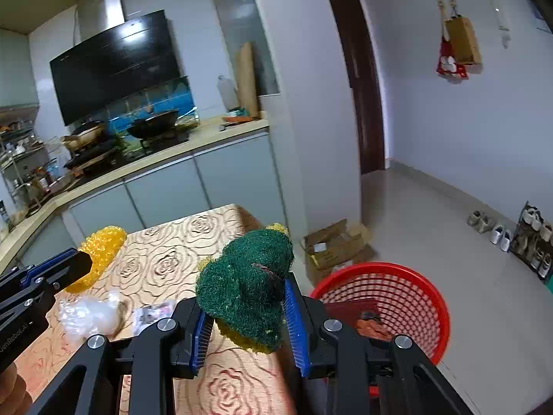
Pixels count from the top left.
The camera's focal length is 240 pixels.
need width of the green-and-yellow scouring sponge @ <240, 289>
[centimeters] Answer: 3.7
Can you estimate how far the cardboard box @ <334, 245> is from the green-and-yellow scouring sponge @ <240, 289> (centimeters)? Answer: 104.0
Seen from the camera, which is farther off, the cardboard box @ <334, 245> or the green-and-yellow scouring sponge @ <240, 289>? Answer: cardboard box
